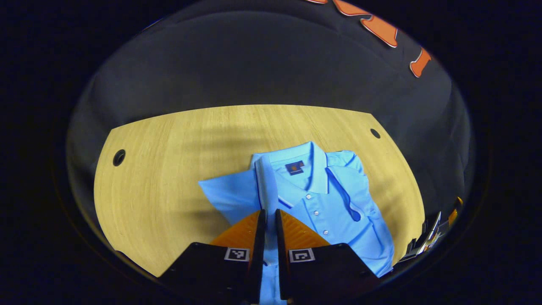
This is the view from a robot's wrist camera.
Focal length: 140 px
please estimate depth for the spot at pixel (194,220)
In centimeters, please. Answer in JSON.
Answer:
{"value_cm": 16.6}
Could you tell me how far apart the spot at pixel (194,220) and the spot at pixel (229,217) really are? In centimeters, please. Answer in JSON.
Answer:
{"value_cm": 6.1}
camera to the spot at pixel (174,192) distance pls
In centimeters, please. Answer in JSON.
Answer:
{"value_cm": 18.3}
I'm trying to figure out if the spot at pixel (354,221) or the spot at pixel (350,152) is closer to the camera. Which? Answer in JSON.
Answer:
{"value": "spot at pixel (354,221)"}
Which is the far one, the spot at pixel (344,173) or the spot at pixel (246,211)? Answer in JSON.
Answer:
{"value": "spot at pixel (344,173)"}
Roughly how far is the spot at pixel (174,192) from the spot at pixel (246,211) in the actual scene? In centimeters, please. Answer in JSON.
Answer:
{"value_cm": 13.2}
